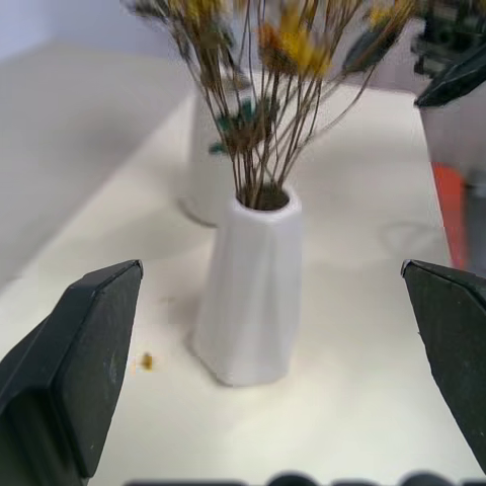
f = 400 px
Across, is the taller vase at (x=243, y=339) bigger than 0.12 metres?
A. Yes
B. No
B

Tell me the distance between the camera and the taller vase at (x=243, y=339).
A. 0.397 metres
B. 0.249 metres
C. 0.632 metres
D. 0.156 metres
B

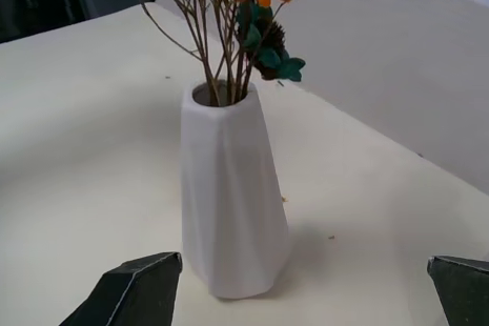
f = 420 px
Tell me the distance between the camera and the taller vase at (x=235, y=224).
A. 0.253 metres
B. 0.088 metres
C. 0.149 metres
A

